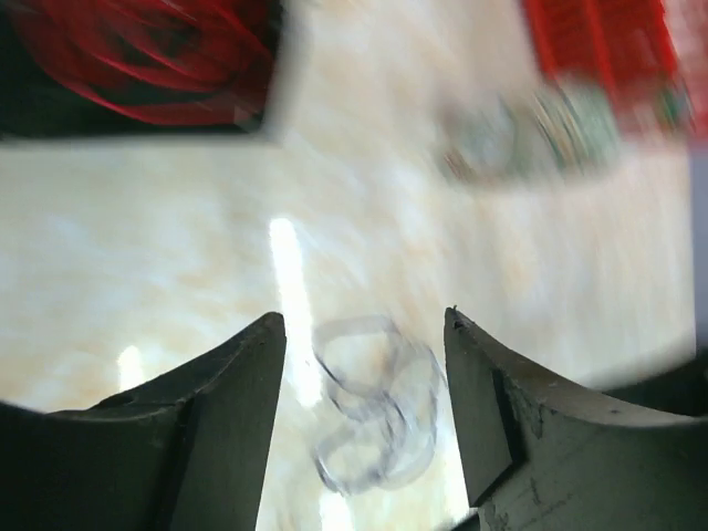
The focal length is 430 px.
Operator: depth of the spot at (289, 147)
Answer in a sentence.
Robot: The camera sees the spot at (289, 147) at a depth of 11.4 inches.
Operator: Out of the spot at (372, 302) and the spot at (457, 477), which is closer in? Answer in a sentence.
Robot: Depth-wise, of the spot at (372, 302) and the spot at (457, 477), the nearer is the spot at (372, 302).
Operator: Give the depth of the spot at (357, 328) relative to the camera. Answer in a sentence.
Robot: As far as I can tell, the spot at (357, 328) is 12.9 inches from the camera.
Operator: How far would I have to move to get from the spot at (457, 477) to the spot at (169, 160) in a straight line? Answer in a sentence.
Robot: The spot at (457, 477) and the spot at (169, 160) sit about 14.0 inches from each other.
